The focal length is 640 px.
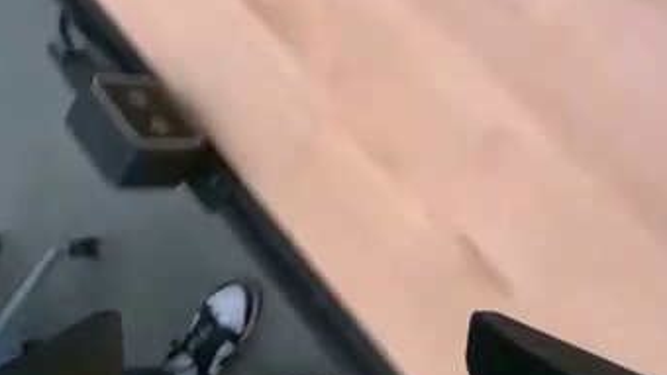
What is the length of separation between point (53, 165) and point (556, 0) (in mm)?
1453

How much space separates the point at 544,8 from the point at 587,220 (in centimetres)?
7.4

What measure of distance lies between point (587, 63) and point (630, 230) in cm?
5.7

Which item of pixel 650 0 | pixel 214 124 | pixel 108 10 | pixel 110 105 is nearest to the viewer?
pixel 650 0

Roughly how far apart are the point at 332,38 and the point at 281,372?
1.022 m

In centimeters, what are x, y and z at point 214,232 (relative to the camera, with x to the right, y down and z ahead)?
(-24.3, 9.2, 127.0)

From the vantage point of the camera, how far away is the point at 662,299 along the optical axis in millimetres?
221

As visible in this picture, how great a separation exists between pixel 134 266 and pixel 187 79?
1.143 metres

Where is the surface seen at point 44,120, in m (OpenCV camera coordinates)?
(-0.709, -0.165, 1.488)

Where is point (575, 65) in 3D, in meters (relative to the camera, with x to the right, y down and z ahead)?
(0.080, -0.041, 0.232)

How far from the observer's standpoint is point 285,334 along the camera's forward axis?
119.5 centimetres

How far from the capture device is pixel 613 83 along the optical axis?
0.227 m

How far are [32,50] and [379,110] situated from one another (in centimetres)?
148.6

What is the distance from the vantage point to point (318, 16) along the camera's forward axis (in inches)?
10.76

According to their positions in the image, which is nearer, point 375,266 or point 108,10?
point 375,266

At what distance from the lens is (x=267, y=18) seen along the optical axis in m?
0.284

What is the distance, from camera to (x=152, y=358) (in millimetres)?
1340

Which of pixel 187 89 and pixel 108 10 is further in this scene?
pixel 108 10

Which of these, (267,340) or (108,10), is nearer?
(108,10)

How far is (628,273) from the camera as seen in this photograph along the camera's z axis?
22.5 centimetres

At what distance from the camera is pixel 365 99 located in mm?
264

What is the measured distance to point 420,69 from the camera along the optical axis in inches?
10.03

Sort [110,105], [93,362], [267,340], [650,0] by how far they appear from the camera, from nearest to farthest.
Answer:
[93,362], [650,0], [110,105], [267,340]
